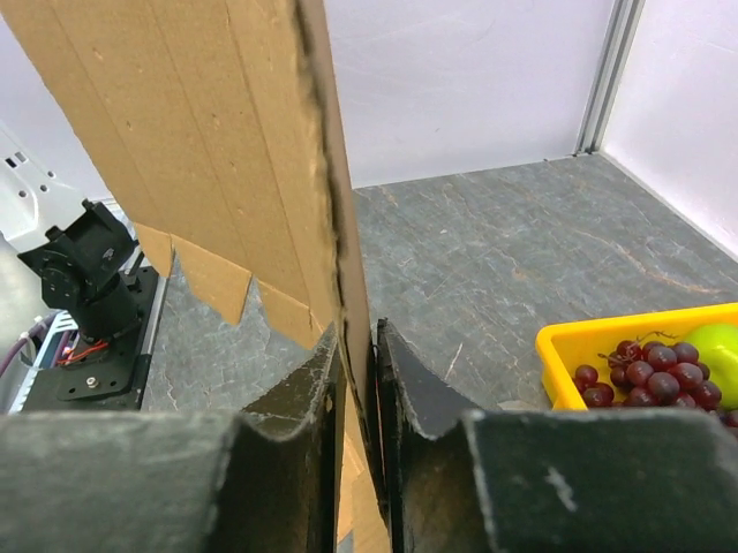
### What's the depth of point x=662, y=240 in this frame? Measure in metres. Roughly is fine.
0.59

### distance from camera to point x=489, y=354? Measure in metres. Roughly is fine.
0.47

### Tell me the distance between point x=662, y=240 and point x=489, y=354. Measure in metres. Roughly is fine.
0.31

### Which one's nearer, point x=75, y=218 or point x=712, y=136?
point x=75, y=218

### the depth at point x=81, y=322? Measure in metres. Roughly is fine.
0.47

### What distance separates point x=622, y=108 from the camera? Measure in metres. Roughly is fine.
0.75

